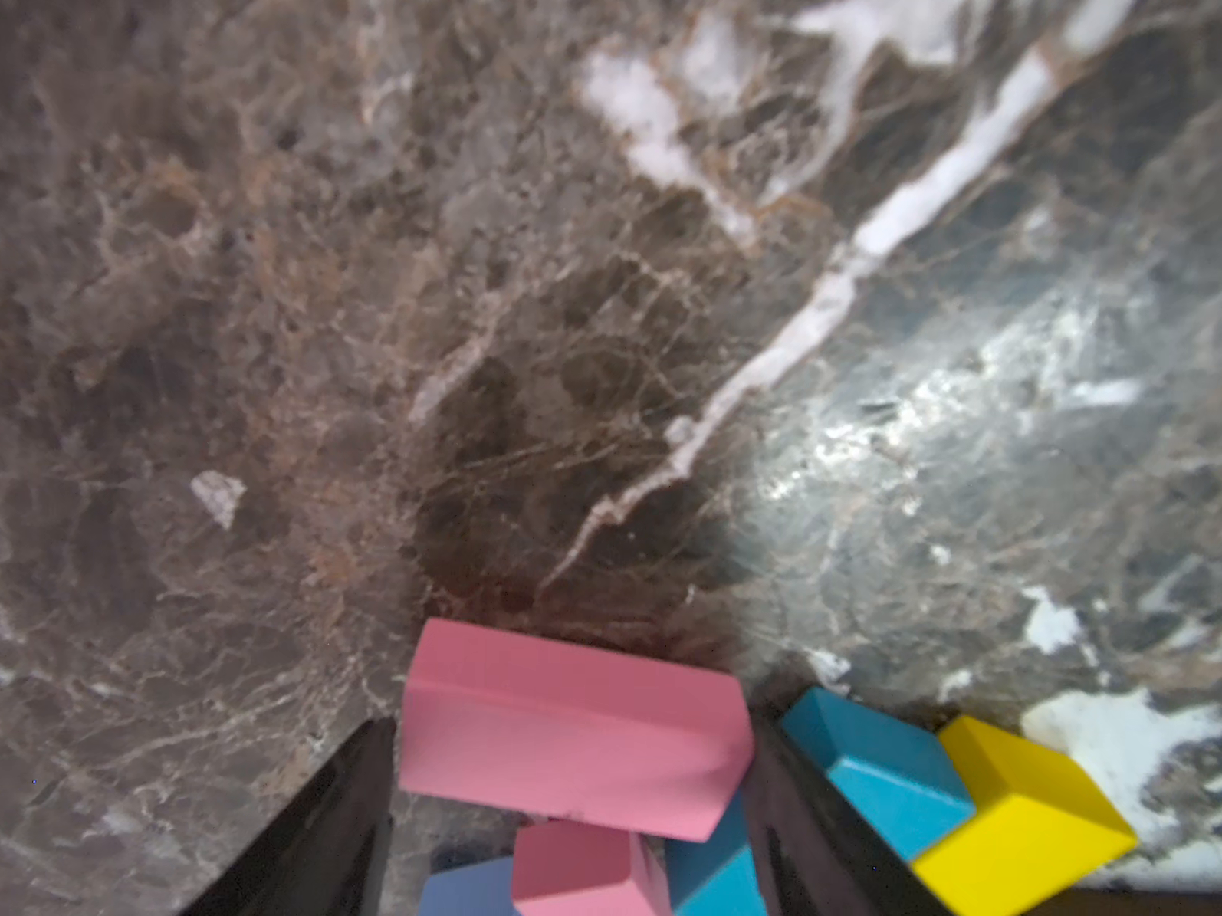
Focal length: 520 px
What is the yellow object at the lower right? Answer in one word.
Block

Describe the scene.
A gripper's two dark fingers are on either side of a pink rectangular block above a brown marble-like surface with white veins. More blocks in pink, blue and yellow are clustered near the bottom of the view. Light reflects off the surface on the right.

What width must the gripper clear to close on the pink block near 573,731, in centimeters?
3.2

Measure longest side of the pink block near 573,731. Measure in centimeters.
5.9

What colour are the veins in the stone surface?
Mostly white

